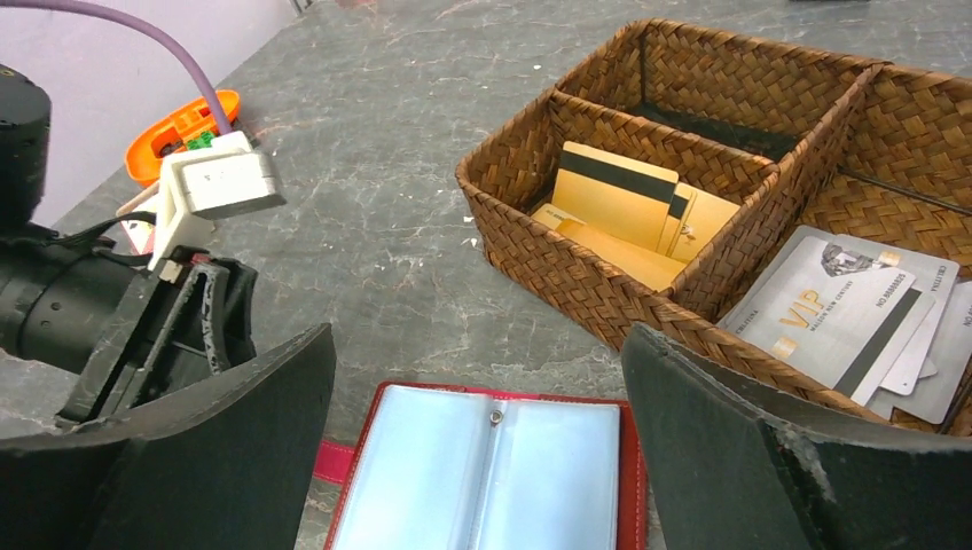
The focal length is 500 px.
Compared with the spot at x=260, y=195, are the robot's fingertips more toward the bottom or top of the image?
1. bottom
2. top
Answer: 1.
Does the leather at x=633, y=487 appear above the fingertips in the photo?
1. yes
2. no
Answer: 2.
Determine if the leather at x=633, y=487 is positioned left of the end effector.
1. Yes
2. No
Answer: 2.
